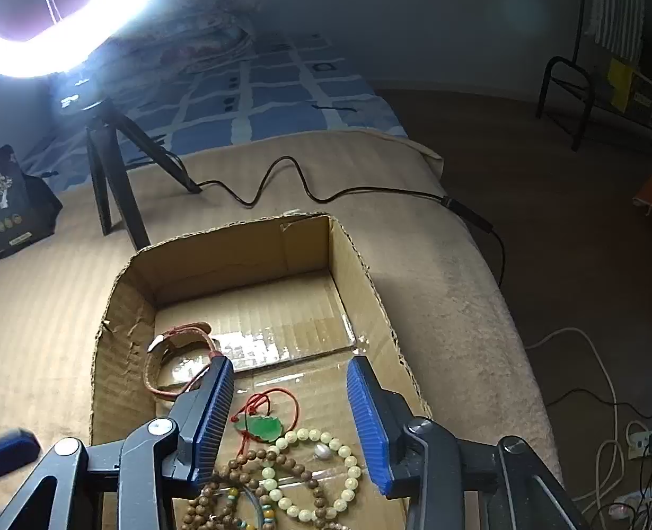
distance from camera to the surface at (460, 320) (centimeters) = 25.0
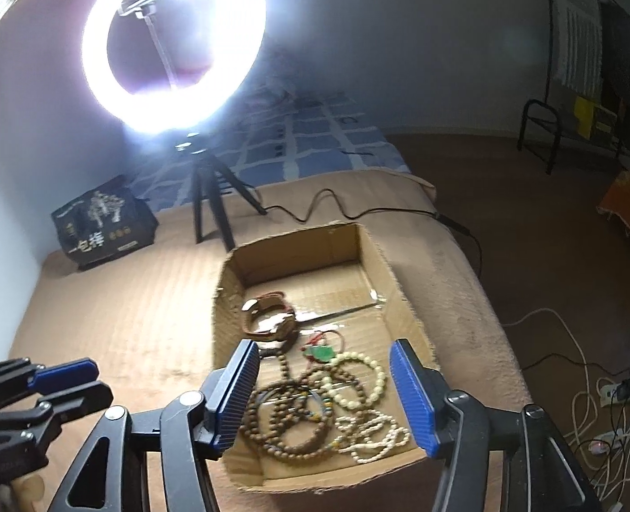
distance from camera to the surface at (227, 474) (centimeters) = 14.3
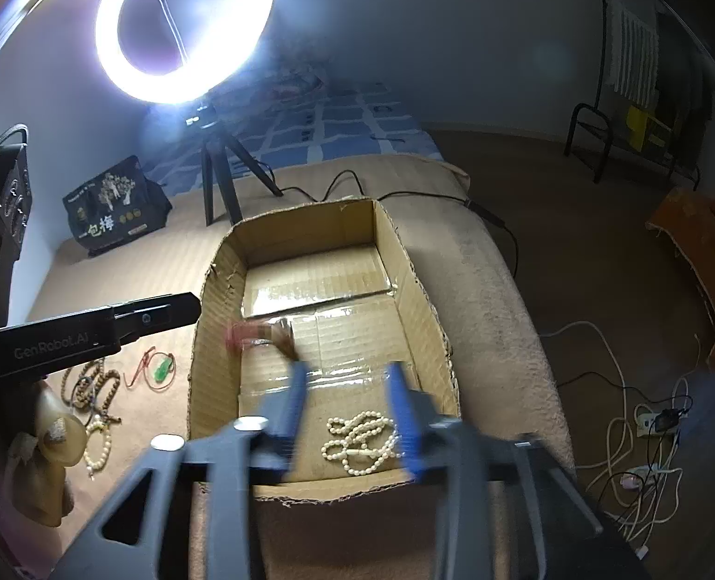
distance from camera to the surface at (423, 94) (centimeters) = 126.5
